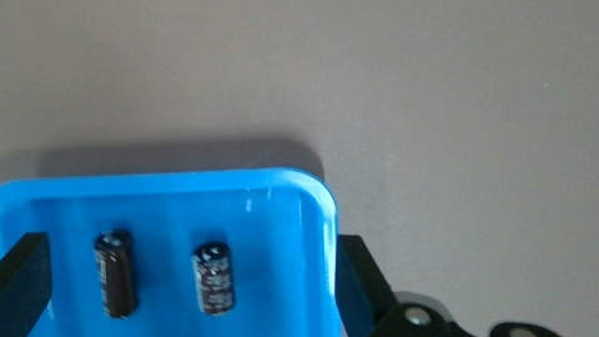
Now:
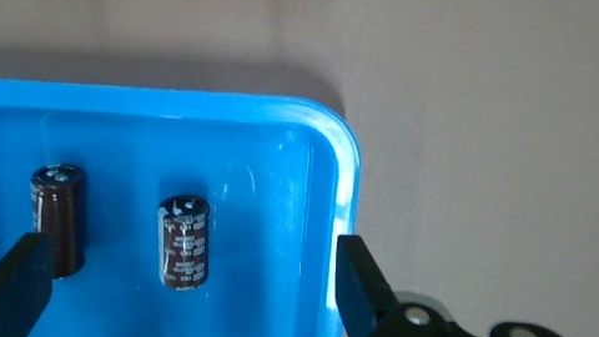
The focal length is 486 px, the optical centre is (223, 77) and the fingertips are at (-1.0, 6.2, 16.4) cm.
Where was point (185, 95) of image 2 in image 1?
[201, 175]
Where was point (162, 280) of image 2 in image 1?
[201, 309]
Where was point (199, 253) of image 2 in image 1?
[227, 286]
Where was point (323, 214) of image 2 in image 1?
[315, 248]
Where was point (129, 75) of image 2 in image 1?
[155, 160]
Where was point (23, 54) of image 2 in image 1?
[74, 154]
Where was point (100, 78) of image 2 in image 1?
[134, 164]
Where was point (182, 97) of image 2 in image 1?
[199, 177]
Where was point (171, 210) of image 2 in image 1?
[201, 256]
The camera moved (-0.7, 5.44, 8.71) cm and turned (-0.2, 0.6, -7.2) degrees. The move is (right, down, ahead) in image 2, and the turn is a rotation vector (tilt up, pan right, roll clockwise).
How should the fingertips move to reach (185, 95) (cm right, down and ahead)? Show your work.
Same point in image 1: (201, 175)
Lens distortion: small
Corrected for the turn = (201, 175) rotated by (0.2, -0.6, 7.2) degrees = (184, 169)
Parallax in y = 169 − 95 = 74 px
Pixels from centre = 169 − 77 = 92 px
Depth = (focal length × move down − pixels from centre × move ahead) / parallax = (486 × 5.44 − 92 × 8.71) / 74 = (2643.84 − 801.32) / 74 = 1842.52 / 74 = 24.9 cm
Right of the camera = (x − centre x) × depth / focal length = (185 − 223) × 24.9 / 486 = -1.9 cm
Down from the camera = (y − centre y) × depth / focal length = (95 − 77) × 24.9 / 486 = 0.9 cm
Offset = (right, down, depth) − fingertips = (-1.9, 0.9, 24.9) − (-1.0, 6.2, 16.4) = (-0.9, -5.3, 8.5) cm
Between the fingers? no
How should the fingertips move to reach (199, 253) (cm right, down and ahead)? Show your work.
Same point in image 1: (227, 286)
Lens distortion: small
Corrected for the turn = (227, 286) rotated by (0.2, -0.6, 7.2) degrees = (196, 283)
Parallax in y = 283 − 253 = 30 px
Pixels from centre = 283 − 77 = 206 px
Depth = (focal length × move down − pixels from centre × move ahead) / parallax = (486 × 5.44 − 206 × 8.71) / 30 = (2643.84 − 1794.26) / 30 = 849.58 / 30 = 28.3 cm
Right of the camera = (x − centre x) × depth / focal length = (199 − 223) × 28.3 / 486 = -1.4 cm
Down from the camera = (y − centre y) × depth / focal length = (253 − 77) × 28.3 / 486 = 10.2 cm
Offset = (right, down, depth) − fingertips = (-1.4, 10.2, 28.3) − (-1.0, 6.2, 16.4) = (-0.4, 4.0, 11.9) cm
Between the fingers? no
